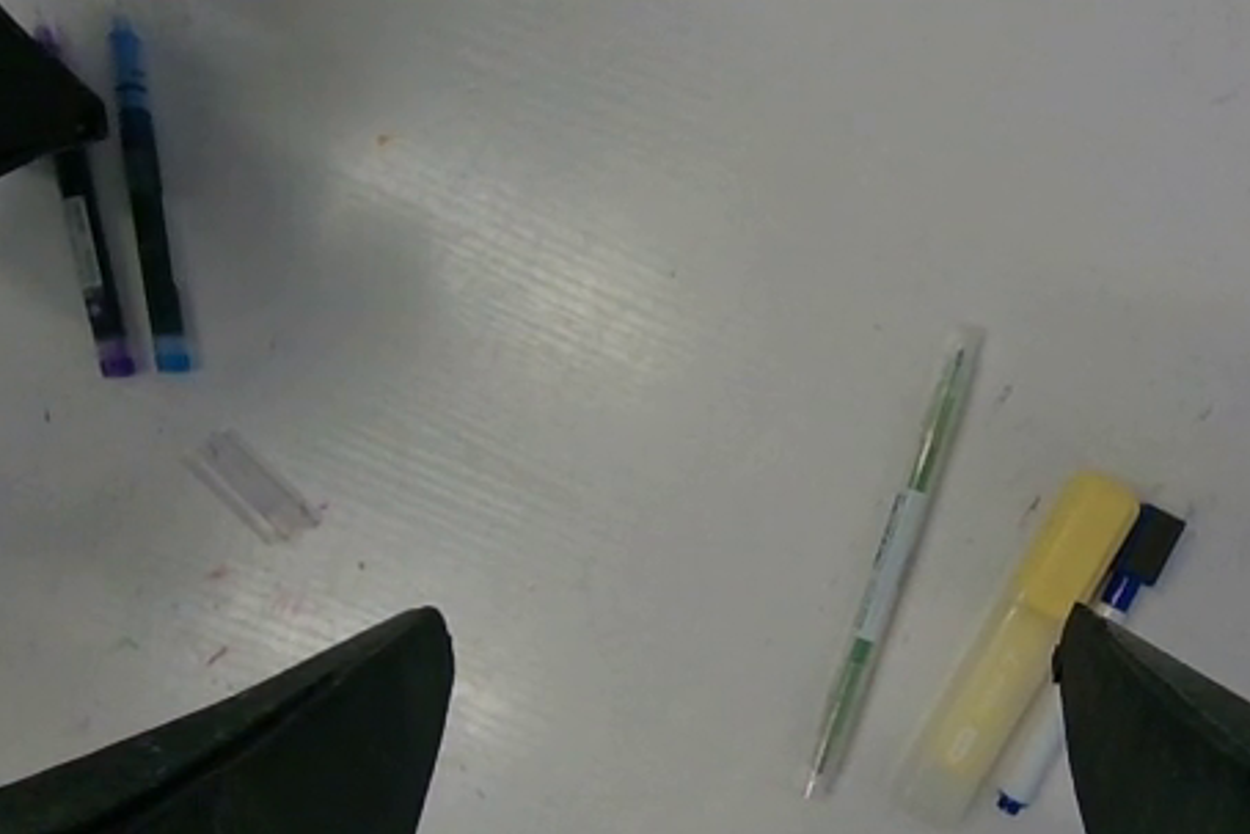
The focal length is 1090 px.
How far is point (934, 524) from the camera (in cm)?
34.0
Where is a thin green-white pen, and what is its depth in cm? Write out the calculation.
Location: (945, 411)
Edge pixels: (813, 795), (972, 329)
Size in pixels = √((972 − 813)² + (795 − 329)²) = 492 px
True size ≈ 15.5 cm
Distance = focal length × true size ÷ size in pixels = 1090 × 15.5 ÷ 492 = 34.3 cm
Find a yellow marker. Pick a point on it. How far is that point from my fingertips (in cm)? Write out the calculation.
Where the fingertips would meet: pixel (747, 638), depth ≈ 14.9 cm
Yellow marker: pixel (1061, 571), depth ≈ 32.2 cm
Ahead = object depth − fingertip depth = 32.2 − 14.9 = 17.3 cm
Right of the fingertips ≈ 8.7 cm
Down from the fingertips ≈ 0.1 cm
Distance = √(ahead² + right² + down²) = √(17.3² + 8.7² + 0.1²) = 19.4 cm
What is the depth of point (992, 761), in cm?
33.0
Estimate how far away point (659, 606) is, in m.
0.344
